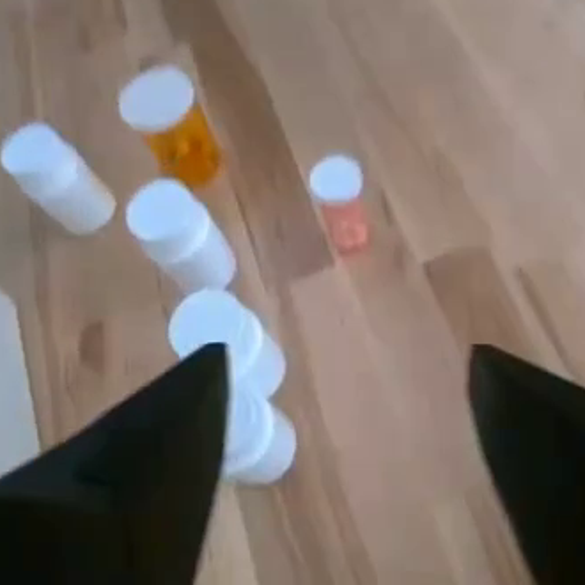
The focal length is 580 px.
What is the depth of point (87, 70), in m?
0.46
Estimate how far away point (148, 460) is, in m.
0.07
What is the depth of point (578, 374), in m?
0.28
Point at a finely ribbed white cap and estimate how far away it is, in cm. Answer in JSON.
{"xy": [156, 96], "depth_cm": 33.3}
